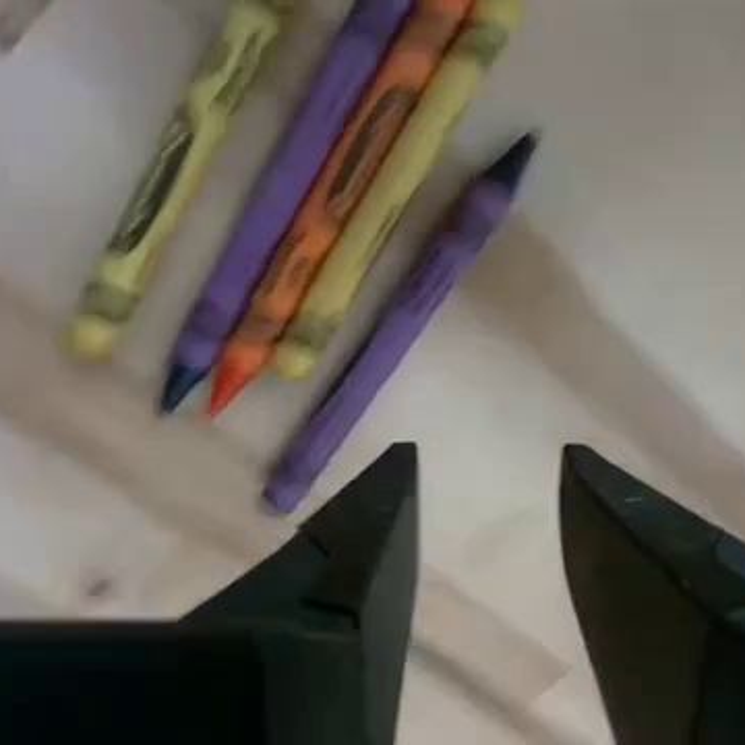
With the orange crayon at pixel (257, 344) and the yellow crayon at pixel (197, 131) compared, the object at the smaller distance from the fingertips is the orange crayon.
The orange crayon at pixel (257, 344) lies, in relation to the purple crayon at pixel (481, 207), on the left side of it in the image.
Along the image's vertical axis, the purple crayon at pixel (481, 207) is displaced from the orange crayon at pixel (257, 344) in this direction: up.
